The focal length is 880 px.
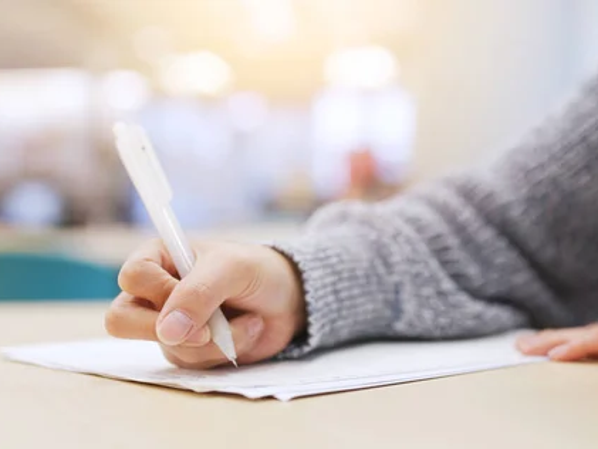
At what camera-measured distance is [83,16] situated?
12.9 ft

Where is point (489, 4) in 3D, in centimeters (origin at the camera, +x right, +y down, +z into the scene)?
(47, -55, 218)

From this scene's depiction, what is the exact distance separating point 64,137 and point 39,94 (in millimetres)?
308

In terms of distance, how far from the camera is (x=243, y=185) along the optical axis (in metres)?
3.98

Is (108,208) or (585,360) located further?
(108,208)

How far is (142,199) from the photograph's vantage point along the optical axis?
1.52ft

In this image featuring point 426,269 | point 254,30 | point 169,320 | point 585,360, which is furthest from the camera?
point 254,30

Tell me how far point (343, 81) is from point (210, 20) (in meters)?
0.59

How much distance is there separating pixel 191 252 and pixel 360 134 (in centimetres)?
354

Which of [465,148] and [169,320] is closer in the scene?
[169,320]

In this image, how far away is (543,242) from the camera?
0.70m

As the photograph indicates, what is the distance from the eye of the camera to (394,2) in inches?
109

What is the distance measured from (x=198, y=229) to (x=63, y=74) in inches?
67.6

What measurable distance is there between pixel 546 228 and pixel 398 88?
8.91 ft

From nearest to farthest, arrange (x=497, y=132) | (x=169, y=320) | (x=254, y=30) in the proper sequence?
(x=169, y=320) < (x=497, y=132) < (x=254, y=30)

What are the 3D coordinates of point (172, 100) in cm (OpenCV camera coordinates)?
(-59, -58, 417)

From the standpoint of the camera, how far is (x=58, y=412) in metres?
0.37

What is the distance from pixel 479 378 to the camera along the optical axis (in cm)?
44

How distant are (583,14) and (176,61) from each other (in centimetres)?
240

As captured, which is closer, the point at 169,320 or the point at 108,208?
the point at 169,320

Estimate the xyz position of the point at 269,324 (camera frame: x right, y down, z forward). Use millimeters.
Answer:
(-16, 55, 489)

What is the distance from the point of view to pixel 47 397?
400mm

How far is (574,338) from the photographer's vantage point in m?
0.50
